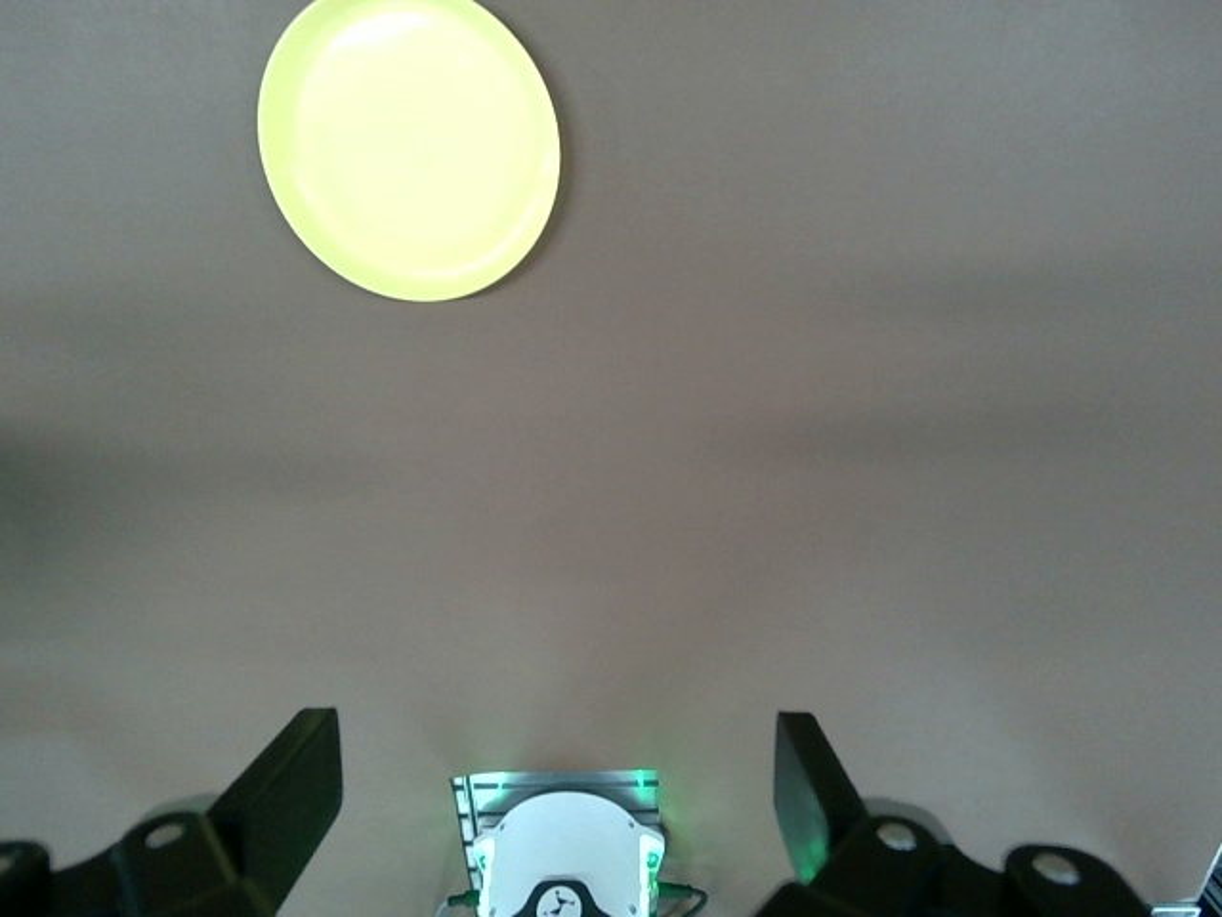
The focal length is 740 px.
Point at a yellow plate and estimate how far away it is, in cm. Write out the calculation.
Position in the image: (409, 134)
Opposite edges: (260, 150), (558, 150)
Apparent span = 558 - 260 = 298 px
Physical span: about 18.5 cm
Depth = focal length * physical span / apparent span = 740 * 18.5 / 298 = 45.9 cm
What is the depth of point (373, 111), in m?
0.457
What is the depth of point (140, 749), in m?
0.681
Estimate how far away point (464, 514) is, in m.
0.581
